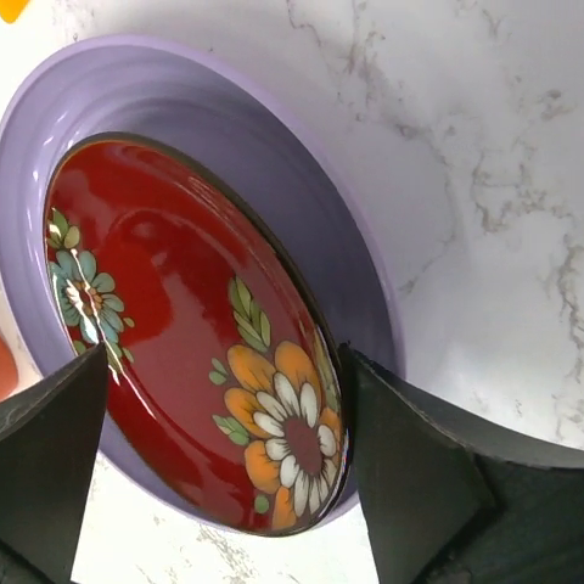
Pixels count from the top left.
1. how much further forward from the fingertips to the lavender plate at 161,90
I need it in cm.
The approach depth from the fingertips to the lavender plate at 161,90 is about 6.9 centimeters.
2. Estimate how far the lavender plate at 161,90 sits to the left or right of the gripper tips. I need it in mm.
The off-center distance of the lavender plate at 161,90 from the gripper centerline is 19 millimeters to the left.
